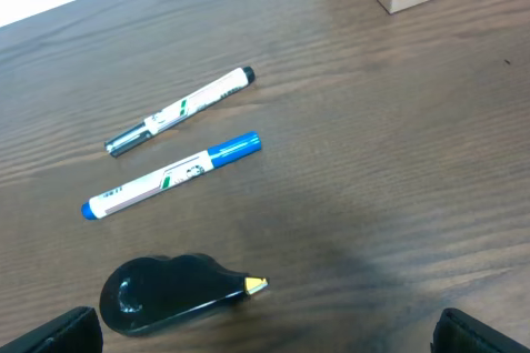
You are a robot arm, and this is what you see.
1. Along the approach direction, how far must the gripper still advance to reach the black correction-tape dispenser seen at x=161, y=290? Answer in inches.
4 in
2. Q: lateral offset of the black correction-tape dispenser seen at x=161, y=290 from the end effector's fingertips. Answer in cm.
left by 6 cm
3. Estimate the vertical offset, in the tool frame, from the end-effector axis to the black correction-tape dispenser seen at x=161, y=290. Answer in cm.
down by 6 cm
